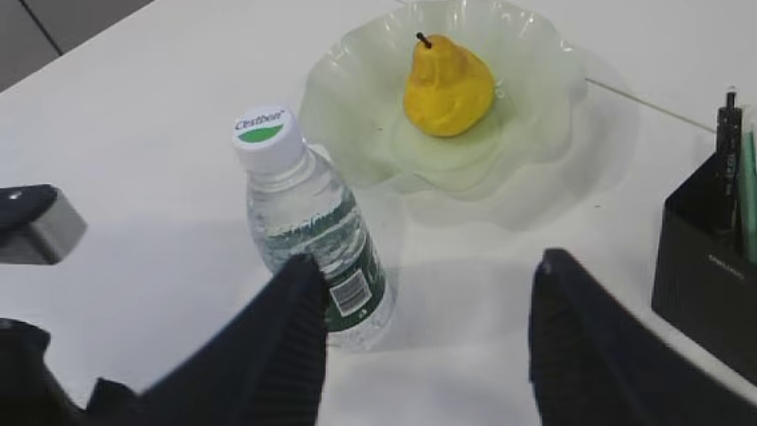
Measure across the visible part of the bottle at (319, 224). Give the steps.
True size ≈ 5.6 cm
Opposite edges: (259, 250), (358, 209)
Apparent size = √((358 - 259)² + (250 - 209)²) = 107 px
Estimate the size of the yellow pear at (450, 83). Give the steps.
True size ≈ 7.3 cm
Opposite edges: (439, 137), (459, 45)
Apparent size = √((459 - 439)² + (137 - 45)²) = 94 px
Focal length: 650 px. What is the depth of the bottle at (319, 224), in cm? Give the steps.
Depth = focal length · true size / apparent size = 650 · 5.6 / 107 = 34.0 cm
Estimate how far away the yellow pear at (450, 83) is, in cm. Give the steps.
Depth = focal length · true size / apparent size = 650 · 7.3 / 94 = 50.5 cm
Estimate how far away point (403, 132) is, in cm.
54.4
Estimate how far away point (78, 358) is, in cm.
45.3
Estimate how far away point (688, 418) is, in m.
0.069
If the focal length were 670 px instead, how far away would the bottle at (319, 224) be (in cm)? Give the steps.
Depth = focal length · true size / apparent size = 670 · 5.6 / 107 = 35.1 cm
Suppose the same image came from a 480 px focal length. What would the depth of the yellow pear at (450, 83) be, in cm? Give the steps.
Depth = focal length · true size / apparent size = 480 · 7.3 / 94 = 37.3 cm
